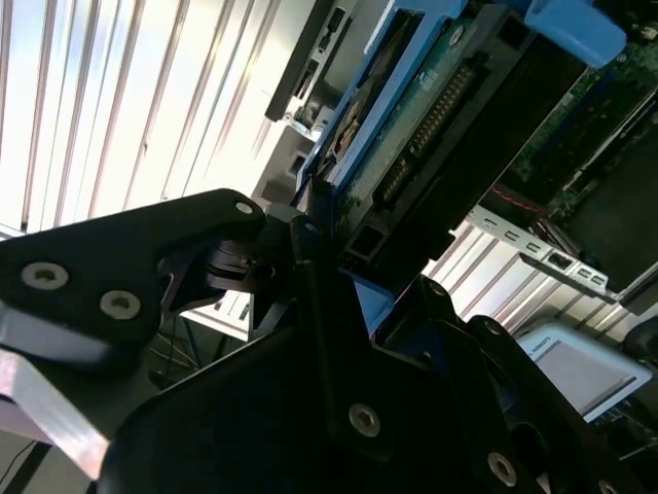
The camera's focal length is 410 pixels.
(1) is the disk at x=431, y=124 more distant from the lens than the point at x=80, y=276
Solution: yes
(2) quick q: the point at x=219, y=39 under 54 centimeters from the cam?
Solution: yes
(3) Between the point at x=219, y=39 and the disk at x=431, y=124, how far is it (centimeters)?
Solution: 38.1
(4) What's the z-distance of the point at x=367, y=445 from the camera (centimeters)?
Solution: 6.3
